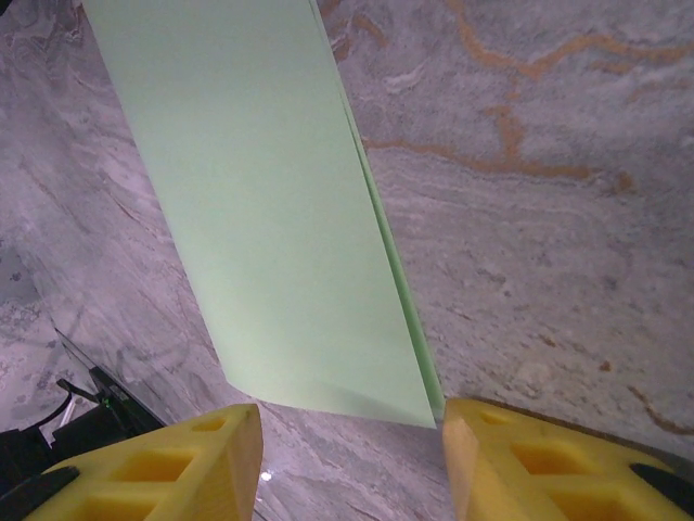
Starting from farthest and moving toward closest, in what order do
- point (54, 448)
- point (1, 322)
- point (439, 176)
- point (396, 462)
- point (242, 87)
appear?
point (1, 322) → point (54, 448) → point (396, 462) → point (242, 87) → point (439, 176)

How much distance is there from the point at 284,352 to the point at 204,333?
0.228 ft

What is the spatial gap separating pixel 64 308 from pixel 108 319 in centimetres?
20.6

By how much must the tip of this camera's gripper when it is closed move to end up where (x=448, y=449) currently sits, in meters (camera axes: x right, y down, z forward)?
(0.021, 0.006, -0.002)

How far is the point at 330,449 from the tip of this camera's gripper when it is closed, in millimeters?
69

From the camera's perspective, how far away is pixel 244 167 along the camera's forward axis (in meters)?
0.116

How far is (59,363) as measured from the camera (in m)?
0.656

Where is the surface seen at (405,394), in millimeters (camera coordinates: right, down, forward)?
(14, 34, 108)

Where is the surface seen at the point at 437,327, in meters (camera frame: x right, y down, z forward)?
(0.019, 0.014, 0.092)

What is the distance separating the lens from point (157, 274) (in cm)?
20.7

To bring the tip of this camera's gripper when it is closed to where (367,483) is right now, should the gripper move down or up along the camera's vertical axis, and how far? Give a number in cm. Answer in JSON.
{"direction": "down", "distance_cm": 4.1}

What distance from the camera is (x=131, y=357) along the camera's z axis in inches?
13.15

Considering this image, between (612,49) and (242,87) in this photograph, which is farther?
(242,87)

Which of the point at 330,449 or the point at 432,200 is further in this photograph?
the point at 330,449

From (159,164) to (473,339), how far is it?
12.6 cm

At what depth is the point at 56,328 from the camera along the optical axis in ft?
2.069

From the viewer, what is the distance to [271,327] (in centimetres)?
14.2

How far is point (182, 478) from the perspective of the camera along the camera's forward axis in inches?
2.45

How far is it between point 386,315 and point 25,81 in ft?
0.824

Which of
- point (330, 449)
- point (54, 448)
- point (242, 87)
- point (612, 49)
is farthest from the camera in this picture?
point (54, 448)

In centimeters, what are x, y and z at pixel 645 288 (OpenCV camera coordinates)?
(4.3, 0.4, 6.0)

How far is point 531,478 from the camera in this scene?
60 mm

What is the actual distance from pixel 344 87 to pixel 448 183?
2.9 cm

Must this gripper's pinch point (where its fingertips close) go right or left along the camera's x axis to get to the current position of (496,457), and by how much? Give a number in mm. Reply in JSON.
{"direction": "right", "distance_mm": 22}

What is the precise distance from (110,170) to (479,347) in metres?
0.184

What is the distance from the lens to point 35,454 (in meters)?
0.375
